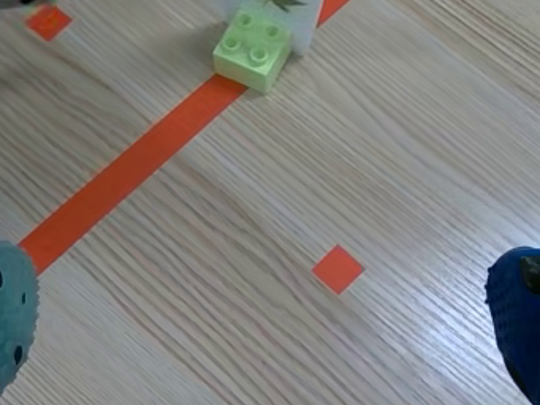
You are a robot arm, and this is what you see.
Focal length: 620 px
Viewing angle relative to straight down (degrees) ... 23
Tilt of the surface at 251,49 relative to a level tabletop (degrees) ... 11
